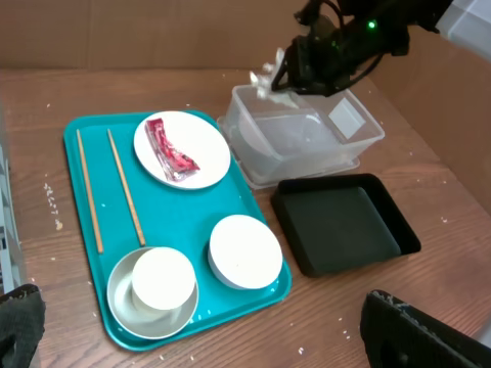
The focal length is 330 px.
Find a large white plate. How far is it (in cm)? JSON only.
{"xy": [194, 137], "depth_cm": 66.6}
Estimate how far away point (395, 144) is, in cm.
88.3
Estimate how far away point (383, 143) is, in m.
0.870
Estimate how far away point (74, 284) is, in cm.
45.5
